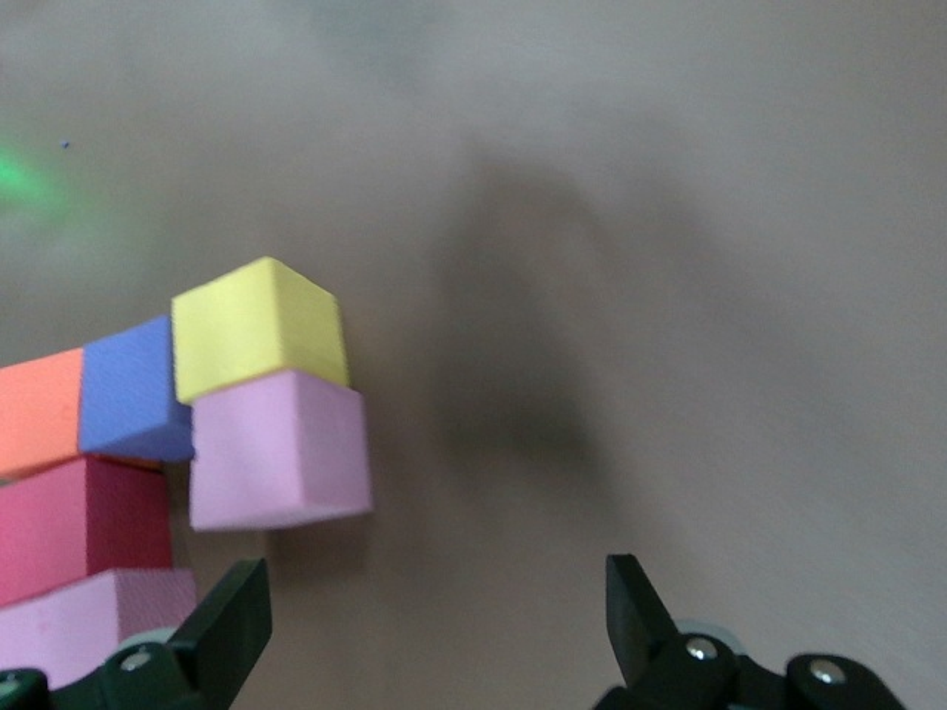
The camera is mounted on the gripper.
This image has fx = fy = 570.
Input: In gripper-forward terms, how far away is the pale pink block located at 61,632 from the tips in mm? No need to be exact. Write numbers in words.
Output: Eighty-five millimetres.
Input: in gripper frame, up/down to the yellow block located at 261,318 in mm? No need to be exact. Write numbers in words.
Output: Up: sixty-five millimetres.
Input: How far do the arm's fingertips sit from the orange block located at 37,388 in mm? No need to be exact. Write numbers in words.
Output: Two hundred seventy-two millimetres.
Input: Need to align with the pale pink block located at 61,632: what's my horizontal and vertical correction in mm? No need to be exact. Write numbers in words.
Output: Left: one hundred seventy-five millimetres, then down: seventy-four millimetres.
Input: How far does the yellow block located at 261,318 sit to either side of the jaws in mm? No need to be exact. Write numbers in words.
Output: Left: ninety-one millimetres.
